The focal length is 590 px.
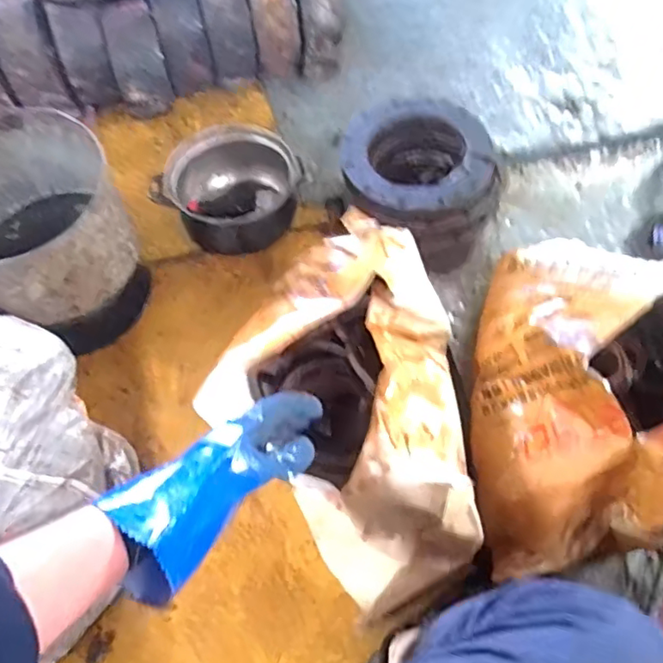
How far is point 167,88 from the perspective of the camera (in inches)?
42.52

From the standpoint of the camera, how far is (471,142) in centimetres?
92.3

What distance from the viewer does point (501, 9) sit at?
1.304m

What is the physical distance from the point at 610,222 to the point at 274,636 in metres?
0.864

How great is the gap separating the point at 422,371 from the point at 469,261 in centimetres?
36.7

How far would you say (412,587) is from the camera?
0.716m

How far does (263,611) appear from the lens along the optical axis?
78.0 cm

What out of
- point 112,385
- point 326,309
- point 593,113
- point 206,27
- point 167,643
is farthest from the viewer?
point 593,113

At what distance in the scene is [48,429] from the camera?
0.787 m

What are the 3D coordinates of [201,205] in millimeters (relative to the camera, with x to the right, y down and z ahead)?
(-231, -223, 1049)

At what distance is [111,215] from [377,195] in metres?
0.387

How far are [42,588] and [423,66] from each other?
1.189m

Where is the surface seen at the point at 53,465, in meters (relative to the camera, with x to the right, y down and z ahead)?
(-0.365, 0.176, 0.777)

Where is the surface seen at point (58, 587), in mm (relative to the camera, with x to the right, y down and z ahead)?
(-171, 160, 370)

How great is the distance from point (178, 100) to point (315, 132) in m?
0.279

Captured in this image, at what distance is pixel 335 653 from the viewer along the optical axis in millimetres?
762

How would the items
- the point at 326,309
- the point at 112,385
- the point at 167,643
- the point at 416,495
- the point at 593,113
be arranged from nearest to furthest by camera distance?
the point at 416,495 → the point at 326,309 → the point at 167,643 → the point at 112,385 → the point at 593,113

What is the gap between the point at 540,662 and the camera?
0.364 meters

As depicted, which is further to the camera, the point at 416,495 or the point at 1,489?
the point at 1,489

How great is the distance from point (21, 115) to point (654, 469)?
93.0 centimetres

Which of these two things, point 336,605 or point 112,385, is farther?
point 112,385

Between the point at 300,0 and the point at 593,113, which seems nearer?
the point at 300,0

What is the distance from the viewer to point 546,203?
1.067m
